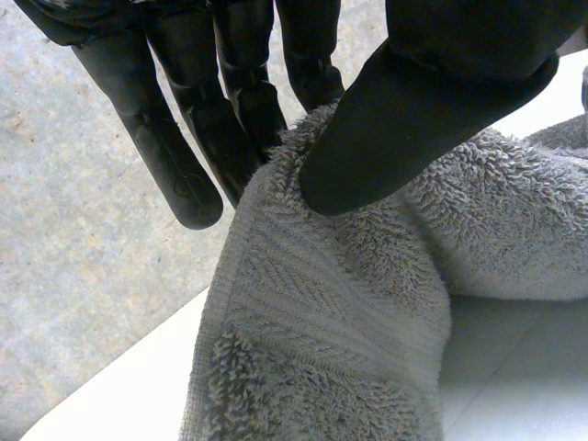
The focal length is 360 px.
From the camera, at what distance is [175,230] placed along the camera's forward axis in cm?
66.6

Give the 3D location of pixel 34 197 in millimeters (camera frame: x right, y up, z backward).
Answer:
(-416, 41, -571)

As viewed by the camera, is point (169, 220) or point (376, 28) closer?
point (169, 220)

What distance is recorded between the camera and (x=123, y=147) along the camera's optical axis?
619 mm

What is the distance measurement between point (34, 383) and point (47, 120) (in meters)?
0.43

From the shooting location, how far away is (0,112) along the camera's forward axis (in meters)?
0.55

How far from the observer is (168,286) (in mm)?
668

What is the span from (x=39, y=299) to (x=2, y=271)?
0.07 m

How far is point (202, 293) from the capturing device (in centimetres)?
68.6

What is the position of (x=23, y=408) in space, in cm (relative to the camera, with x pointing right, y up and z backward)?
(-44.6, -30.4, -58.8)

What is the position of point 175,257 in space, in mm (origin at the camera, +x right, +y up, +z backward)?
(-222, -63, -669)

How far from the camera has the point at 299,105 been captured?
749 millimetres

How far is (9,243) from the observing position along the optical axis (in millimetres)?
563

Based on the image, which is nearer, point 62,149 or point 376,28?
point 62,149

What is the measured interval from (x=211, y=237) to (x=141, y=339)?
223 mm

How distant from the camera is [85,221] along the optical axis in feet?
1.98

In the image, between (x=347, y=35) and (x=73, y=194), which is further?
(x=347, y=35)

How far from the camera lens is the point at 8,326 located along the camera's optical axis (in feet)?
1.87

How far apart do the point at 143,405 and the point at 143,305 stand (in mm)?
237

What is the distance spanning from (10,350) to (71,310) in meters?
0.10

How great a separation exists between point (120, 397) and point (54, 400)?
200 millimetres
